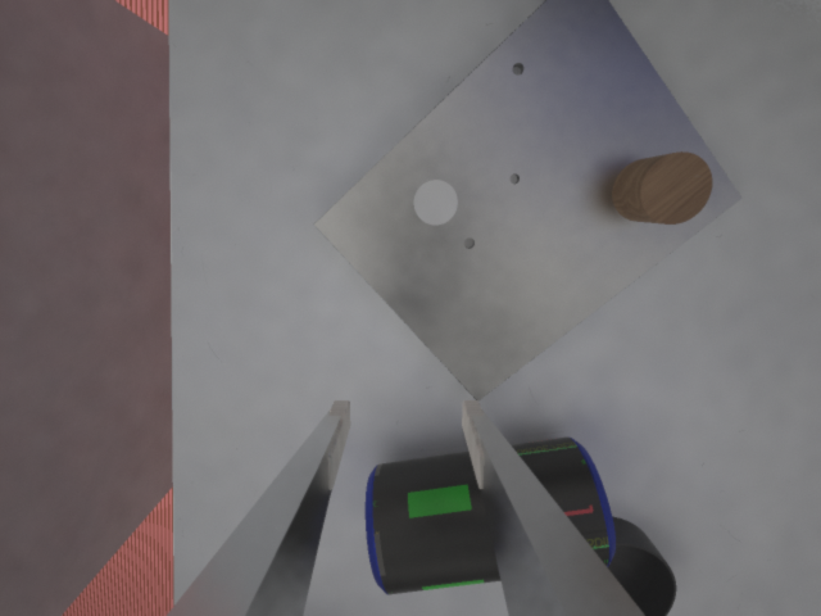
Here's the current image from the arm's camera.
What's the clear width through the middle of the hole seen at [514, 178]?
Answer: 0.5cm
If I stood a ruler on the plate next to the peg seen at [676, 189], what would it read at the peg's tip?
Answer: 2.8cm
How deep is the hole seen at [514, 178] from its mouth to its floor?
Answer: 0.5cm
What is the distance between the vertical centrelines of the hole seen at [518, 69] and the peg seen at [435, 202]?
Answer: 7.3cm
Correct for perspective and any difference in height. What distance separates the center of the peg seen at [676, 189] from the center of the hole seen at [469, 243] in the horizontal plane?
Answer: 9.1cm
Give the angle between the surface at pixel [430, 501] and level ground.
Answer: 56 degrees
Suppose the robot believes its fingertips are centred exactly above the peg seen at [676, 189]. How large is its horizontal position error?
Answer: 14.7cm
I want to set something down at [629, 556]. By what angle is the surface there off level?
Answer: 0 degrees
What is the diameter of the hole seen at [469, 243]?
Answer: 0.6cm
